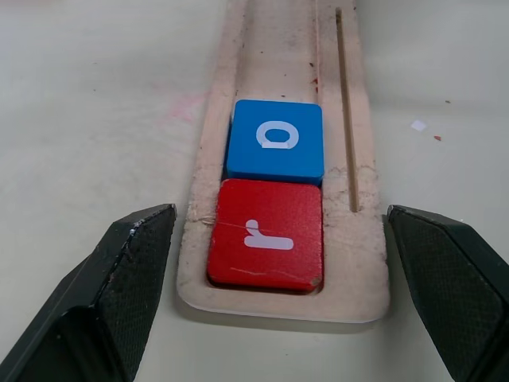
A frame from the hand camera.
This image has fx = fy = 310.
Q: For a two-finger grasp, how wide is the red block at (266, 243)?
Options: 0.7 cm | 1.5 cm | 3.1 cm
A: 3.1 cm
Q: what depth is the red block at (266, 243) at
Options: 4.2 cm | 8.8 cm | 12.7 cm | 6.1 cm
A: 8.8 cm
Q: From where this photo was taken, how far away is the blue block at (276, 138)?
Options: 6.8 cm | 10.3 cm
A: 10.3 cm
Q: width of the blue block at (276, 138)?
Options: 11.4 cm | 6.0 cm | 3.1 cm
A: 3.1 cm
